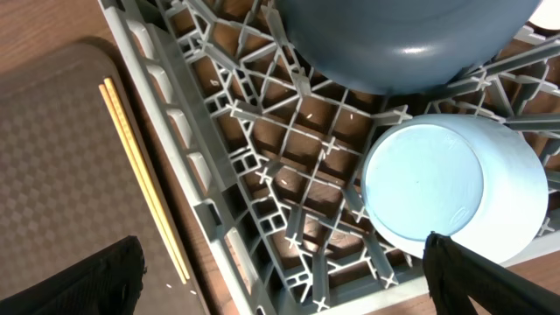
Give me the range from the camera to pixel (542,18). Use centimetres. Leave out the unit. 24.7
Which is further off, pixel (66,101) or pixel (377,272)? pixel (66,101)
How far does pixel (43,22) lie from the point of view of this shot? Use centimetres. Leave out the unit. 32.1
